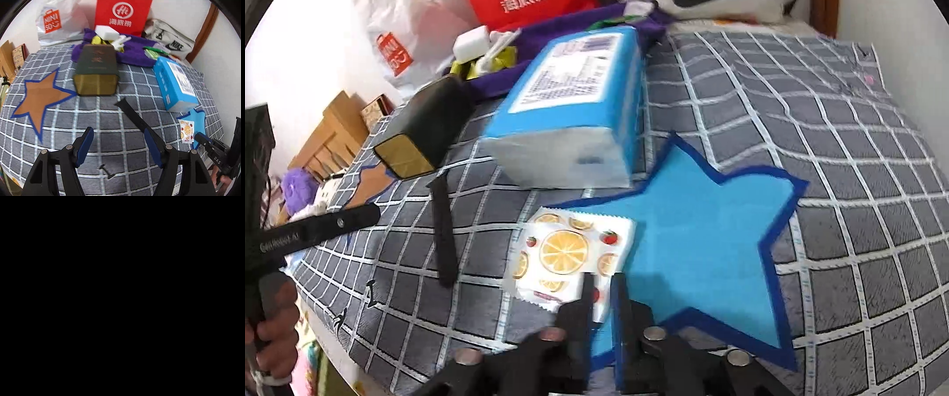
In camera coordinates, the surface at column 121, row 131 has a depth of 161mm.
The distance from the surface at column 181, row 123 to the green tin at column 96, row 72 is 220mm.
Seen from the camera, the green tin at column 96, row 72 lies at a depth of 137mm.
